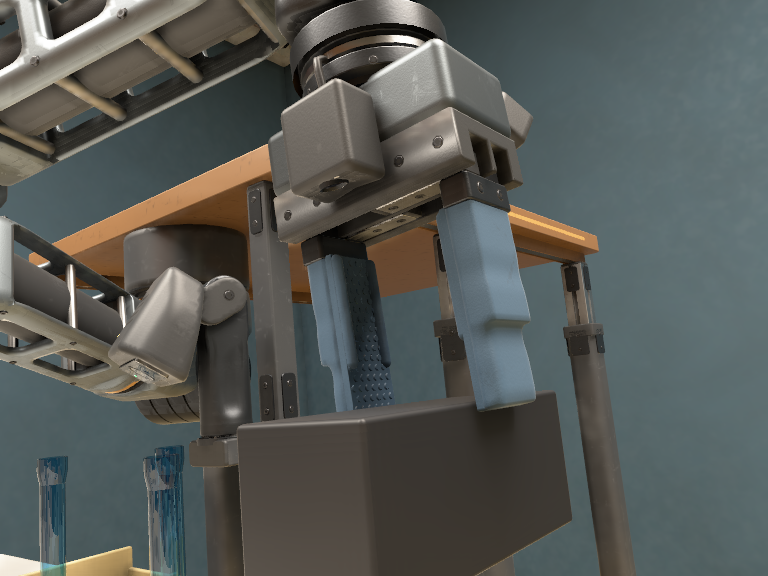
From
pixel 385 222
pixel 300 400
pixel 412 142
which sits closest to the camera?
pixel 412 142

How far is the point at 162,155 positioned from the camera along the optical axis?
3051 millimetres

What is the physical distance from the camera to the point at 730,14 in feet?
7.58

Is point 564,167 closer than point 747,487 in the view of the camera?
No

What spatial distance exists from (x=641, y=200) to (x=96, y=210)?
89.51 inches

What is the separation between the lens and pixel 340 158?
0.22 metres

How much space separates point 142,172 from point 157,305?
2690 millimetres

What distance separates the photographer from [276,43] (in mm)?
325

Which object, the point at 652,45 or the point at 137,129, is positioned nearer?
the point at 652,45

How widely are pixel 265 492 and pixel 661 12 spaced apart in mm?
2777

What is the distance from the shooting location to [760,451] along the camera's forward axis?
2156 mm

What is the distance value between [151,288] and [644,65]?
2472 millimetres

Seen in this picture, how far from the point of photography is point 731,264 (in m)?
2.25

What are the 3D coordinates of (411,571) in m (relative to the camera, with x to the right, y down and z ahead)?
(0.008, 0.079, 0.176)

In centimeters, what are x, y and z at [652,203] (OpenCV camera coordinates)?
(103.8, -32.7, 243.5)

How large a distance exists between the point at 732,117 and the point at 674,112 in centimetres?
20.5

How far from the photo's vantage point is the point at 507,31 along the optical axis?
113.66 inches

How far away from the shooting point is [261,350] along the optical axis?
596 mm

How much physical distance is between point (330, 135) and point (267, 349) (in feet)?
1.29

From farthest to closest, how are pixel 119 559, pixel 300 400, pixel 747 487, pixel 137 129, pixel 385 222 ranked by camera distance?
pixel 300 400 → pixel 137 129 → pixel 747 487 → pixel 119 559 → pixel 385 222

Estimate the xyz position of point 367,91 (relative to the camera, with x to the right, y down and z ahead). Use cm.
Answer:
(-0.6, -7.6, 24.5)

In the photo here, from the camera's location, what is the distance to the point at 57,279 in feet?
1.78

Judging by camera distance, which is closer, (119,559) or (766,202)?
(119,559)
